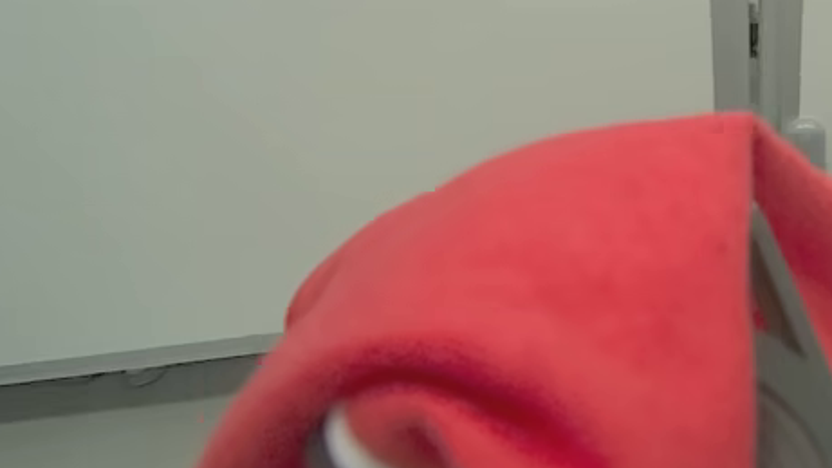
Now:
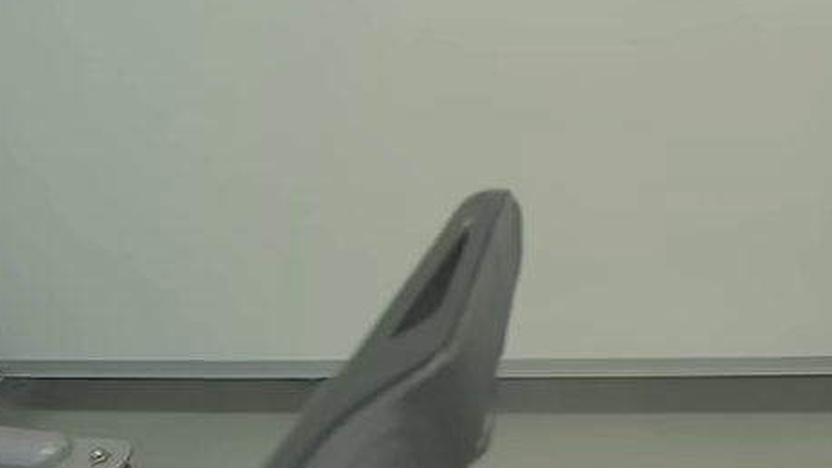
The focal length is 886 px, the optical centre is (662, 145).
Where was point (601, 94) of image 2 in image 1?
[349, 58]
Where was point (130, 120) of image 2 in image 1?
out of view
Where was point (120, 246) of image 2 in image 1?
out of view
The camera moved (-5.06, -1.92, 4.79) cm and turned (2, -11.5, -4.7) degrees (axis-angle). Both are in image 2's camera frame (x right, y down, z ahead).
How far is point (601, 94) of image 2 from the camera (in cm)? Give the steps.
Same point in image 1: (349, 58)
Lens distortion: small
Without the rotation = (349, 58) rotated by (-2, 11.5, 4.7) degrees = (545, 76)
Parallax in x = 545 - 601 = -56 px
Pixels from centre = 545 - 662 = -117 px
Depth = (focal length * move right - pixels from centre * move ahead) / parallax = (886 * (-5.06) - (-117) * 4.79) / (-56) = (-4483.16 - (-560.43)) / (-56) = -3922.73 / (-56) = 70.0 cm
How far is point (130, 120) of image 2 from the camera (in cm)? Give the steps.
Same point in image 1: out of view, so can't triangulate
Depth ≈ 73.1 cm
